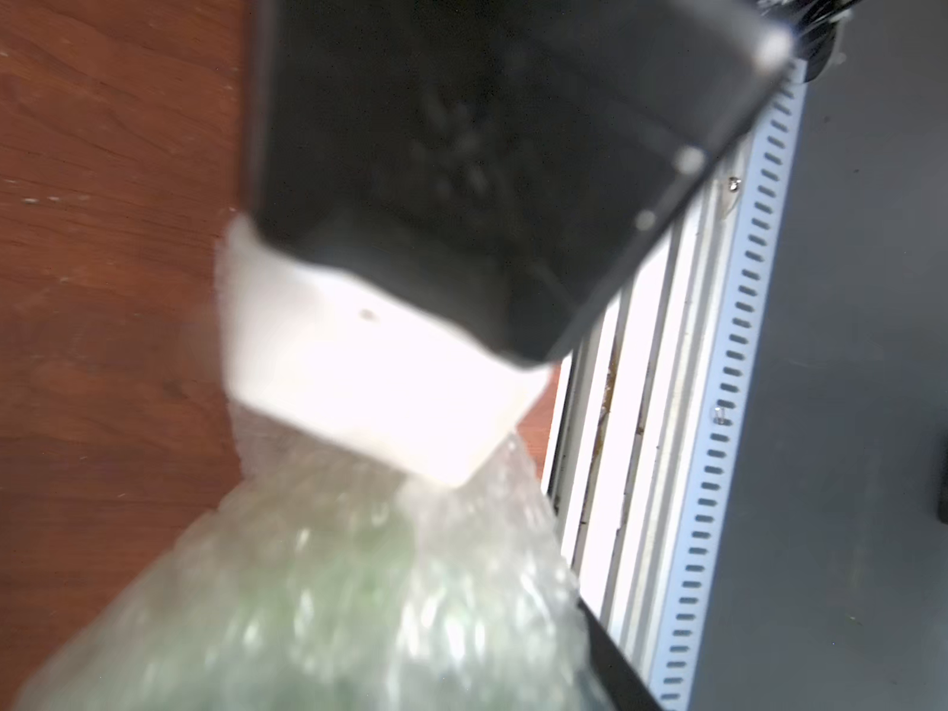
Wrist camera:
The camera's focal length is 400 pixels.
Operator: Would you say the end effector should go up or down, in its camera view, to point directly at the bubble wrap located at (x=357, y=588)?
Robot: up
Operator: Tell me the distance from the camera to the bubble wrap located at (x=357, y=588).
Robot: 5.0 cm
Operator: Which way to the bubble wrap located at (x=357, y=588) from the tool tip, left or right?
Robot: left
